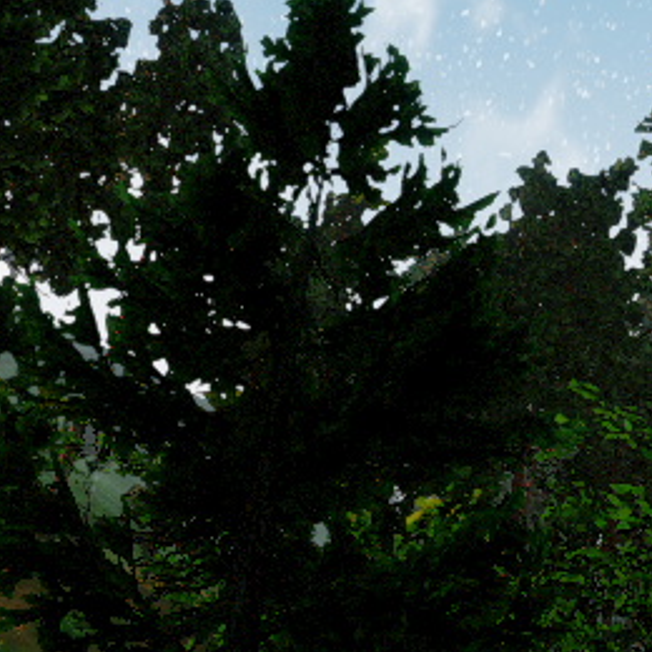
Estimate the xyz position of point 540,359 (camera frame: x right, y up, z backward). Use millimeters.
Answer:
(12227, -2103, -48374)

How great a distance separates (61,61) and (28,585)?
21137 millimetres

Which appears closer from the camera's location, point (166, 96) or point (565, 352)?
point (166, 96)

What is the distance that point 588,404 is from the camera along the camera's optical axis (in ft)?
183

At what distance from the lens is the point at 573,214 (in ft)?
196

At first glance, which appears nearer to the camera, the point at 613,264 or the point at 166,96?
the point at 166,96

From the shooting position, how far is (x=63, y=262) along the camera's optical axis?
1429 inches

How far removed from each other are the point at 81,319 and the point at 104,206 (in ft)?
109

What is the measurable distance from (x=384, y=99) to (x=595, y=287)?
51.4 m

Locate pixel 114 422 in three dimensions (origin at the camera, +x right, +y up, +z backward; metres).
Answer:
(-1.60, -0.73, -5.83)

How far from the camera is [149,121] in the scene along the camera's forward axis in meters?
40.7

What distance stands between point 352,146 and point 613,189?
187ft

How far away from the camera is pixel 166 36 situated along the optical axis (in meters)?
42.1

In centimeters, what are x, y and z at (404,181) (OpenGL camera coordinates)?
(60, 116, -671)

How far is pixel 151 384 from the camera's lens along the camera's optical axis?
620 cm

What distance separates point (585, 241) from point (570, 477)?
16298 mm

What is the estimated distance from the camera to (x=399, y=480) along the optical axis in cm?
544

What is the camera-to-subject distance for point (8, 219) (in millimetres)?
28612

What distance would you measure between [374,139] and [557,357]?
51915 mm

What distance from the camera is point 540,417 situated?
15.6ft
